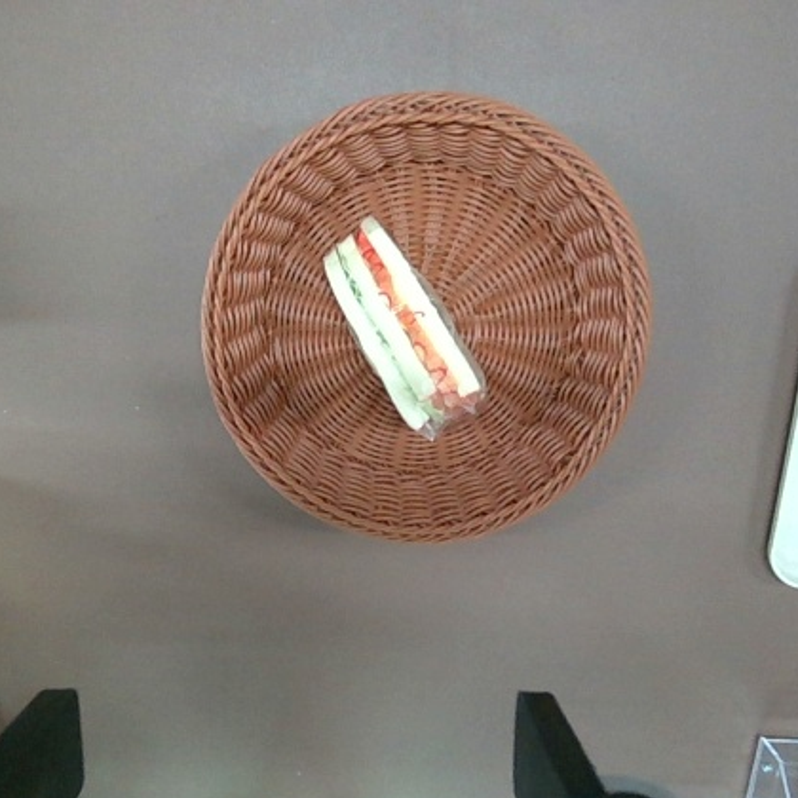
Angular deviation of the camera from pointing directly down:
13 deg
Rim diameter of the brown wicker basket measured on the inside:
27.3 centimetres
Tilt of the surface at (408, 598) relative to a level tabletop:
0 deg
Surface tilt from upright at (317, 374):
86 deg
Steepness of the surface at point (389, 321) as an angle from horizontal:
43 deg
